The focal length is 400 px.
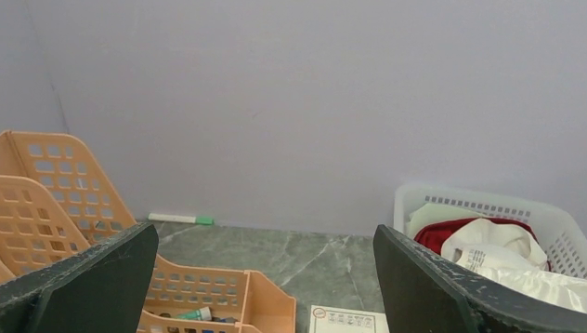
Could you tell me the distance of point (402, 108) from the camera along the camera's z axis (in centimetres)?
59.6

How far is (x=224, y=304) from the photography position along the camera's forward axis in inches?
21.11

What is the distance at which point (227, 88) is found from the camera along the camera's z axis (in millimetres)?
599

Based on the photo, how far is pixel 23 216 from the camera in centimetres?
36.8

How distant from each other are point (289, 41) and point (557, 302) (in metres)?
0.465

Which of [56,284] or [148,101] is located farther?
[148,101]

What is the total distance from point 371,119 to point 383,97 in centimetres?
3.7

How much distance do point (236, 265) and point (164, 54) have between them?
1.107 feet

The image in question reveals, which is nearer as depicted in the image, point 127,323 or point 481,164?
point 127,323

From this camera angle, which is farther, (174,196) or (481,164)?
(174,196)

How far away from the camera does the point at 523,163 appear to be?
2.059 ft

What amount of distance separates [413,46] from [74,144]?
0.438 metres

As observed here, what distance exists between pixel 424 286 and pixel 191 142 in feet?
1.933

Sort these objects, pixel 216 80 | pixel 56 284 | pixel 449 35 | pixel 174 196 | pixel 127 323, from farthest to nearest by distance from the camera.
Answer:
pixel 174 196 → pixel 216 80 → pixel 449 35 → pixel 127 323 → pixel 56 284

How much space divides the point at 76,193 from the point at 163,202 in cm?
26.2

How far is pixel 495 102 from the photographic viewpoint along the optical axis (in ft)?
1.911

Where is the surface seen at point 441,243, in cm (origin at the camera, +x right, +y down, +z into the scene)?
(22.6, 11.7, 61.3)

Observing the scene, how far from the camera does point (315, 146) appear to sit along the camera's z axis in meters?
0.636

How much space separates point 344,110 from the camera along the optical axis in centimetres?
60.4

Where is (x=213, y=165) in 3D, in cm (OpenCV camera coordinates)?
(-13.4, -0.2, 66.6)

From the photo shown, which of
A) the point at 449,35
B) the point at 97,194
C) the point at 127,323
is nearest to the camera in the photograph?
the point at 127,323

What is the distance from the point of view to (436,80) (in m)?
0.573

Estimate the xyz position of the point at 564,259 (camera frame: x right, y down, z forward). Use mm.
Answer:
(385, 132, 573)
